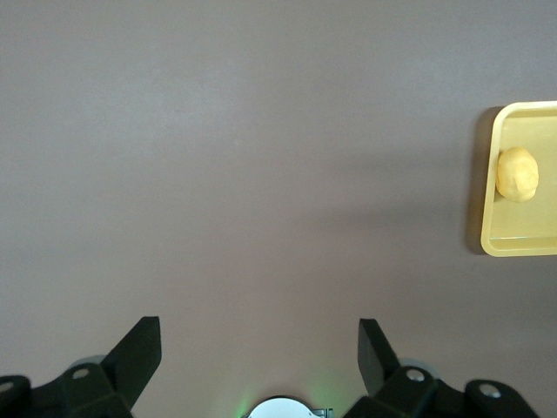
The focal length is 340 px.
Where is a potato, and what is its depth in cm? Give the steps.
Position in the image: (518, 173)
Opposite edges: (516, 201), (519, 147)
Span in the image = sqrt((519 - 516)^2 + (201 - 147)^2) = 54 px
Actual span ≈ 8.9 cm
Depth = focal length * actual span / span in the image = 340 * 8.9 / 54 = 56.0 cm
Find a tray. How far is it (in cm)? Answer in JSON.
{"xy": [523, 244], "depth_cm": 60.3}
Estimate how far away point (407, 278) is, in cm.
62.3
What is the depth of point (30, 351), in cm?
67.0
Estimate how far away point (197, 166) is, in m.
0.585
